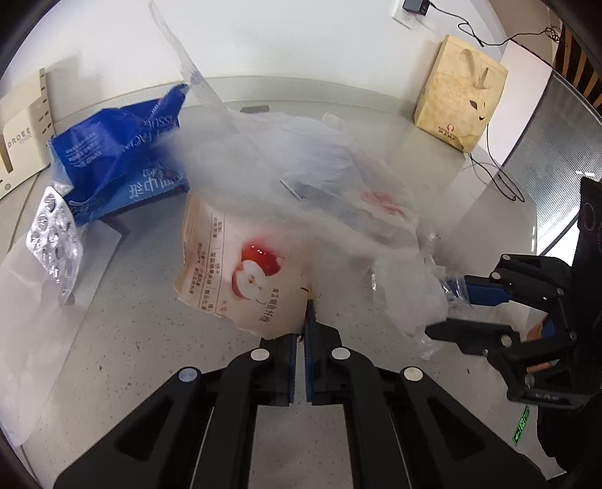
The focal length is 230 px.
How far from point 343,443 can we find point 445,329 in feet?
0.291

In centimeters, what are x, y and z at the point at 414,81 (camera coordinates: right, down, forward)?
(37.3, -55.8, 53.9)

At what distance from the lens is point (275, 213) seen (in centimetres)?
12.0

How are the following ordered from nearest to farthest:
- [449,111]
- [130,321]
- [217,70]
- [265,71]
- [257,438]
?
1. [257,438]
2. [130,321]
3. [217,70]
4. [265,71]
5. [449,111]

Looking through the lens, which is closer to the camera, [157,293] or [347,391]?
[347,391]

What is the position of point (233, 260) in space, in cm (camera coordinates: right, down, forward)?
(-3.3, 0.5, 11.2)

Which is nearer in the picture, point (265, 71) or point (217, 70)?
point (217, 70)

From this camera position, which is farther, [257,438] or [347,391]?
[257,438]

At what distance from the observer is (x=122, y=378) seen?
0.092 metres

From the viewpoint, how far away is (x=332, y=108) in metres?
0.446

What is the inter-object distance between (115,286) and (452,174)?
55.7cm

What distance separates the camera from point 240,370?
6.8 centimetres

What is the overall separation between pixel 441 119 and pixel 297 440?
0.776m

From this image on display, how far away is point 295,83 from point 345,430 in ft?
1.817

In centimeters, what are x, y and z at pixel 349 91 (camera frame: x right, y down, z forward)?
(12.5, -40.6, 48.2)

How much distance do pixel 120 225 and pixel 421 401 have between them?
22.8 centimetres

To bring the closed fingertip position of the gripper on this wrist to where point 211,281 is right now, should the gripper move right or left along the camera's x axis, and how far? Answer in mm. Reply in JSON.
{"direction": "left", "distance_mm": 44}

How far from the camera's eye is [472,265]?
227 millimetres

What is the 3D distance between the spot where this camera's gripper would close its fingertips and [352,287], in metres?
0.055

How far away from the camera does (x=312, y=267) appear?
0.384ft

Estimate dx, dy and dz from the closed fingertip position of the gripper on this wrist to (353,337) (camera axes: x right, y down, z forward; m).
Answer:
(0.035, 0.023, 0.014)

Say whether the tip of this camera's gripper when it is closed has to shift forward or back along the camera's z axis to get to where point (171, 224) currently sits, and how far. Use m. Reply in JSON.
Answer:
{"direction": "forward", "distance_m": 0.037}

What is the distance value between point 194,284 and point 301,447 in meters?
0.109

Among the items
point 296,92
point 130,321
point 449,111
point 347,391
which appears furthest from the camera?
point 449,111

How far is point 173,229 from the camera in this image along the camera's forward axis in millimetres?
165

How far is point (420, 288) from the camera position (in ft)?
0.395

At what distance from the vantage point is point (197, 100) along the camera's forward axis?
1.070 feet
